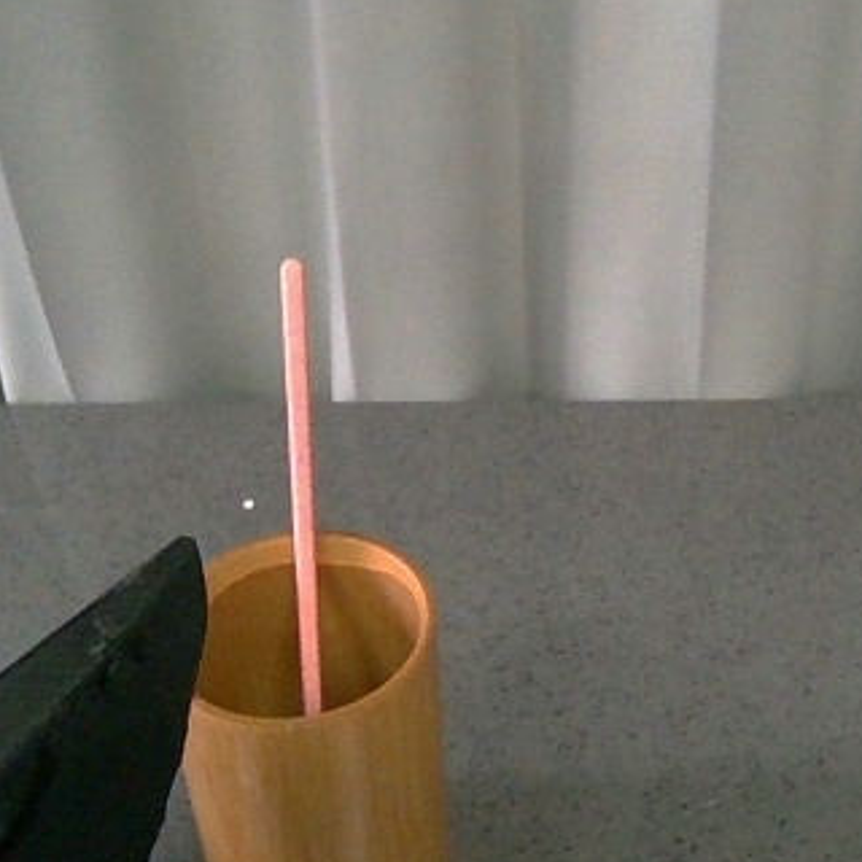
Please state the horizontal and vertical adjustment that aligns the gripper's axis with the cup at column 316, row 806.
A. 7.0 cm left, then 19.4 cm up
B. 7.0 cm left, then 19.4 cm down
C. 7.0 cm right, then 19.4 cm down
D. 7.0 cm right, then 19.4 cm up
B.

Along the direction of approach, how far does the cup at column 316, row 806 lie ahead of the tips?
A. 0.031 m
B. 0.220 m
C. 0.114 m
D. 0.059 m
C.

